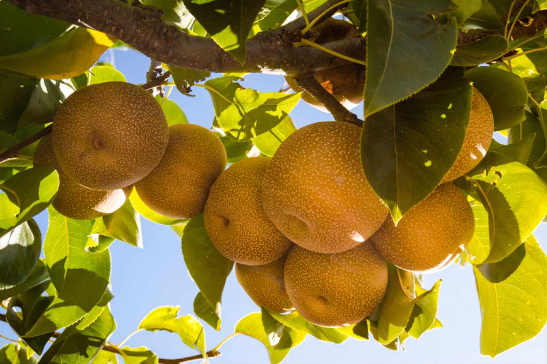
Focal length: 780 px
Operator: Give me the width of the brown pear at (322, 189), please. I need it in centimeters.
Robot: around 8.0 cm
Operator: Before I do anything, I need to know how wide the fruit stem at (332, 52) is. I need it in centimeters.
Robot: around 0.3 cm
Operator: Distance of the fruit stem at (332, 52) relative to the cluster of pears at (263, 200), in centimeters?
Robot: around 10.6 cm
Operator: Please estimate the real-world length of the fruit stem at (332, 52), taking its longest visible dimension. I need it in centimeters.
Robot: around 4.5 cm
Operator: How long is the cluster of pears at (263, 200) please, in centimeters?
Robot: around 29.2 cm
